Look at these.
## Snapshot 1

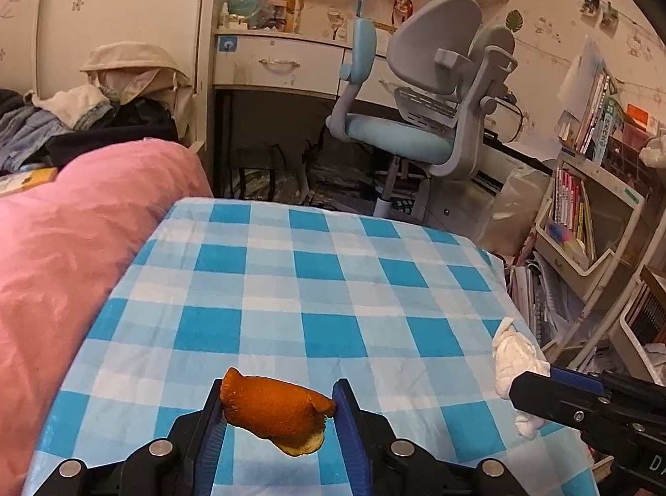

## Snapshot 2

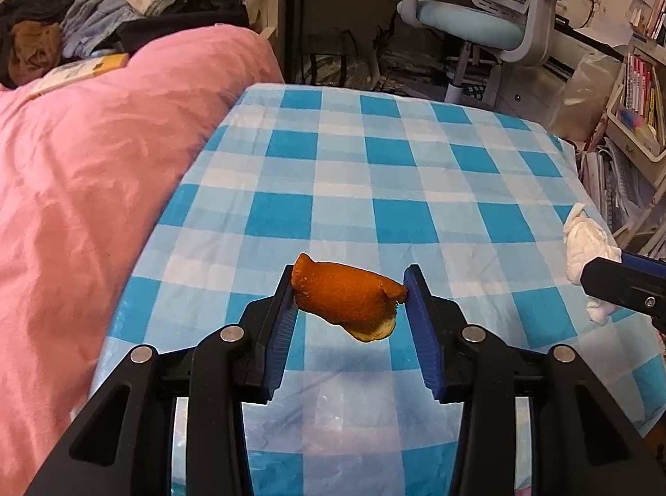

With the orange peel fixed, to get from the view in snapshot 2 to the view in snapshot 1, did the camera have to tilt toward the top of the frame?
yes
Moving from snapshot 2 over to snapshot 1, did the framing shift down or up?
up
